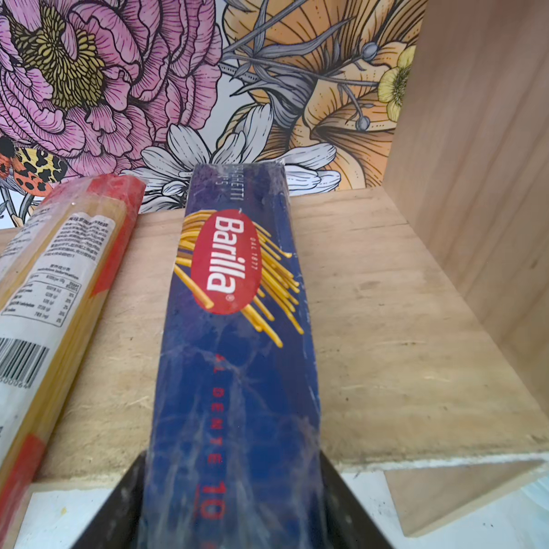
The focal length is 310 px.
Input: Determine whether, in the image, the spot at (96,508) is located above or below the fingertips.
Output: below
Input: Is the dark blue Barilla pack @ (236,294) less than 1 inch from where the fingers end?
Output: no
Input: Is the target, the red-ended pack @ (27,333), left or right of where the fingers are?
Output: left
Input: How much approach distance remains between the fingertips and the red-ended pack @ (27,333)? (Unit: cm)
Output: 6.4
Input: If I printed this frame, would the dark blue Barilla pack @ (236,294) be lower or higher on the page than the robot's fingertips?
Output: higher
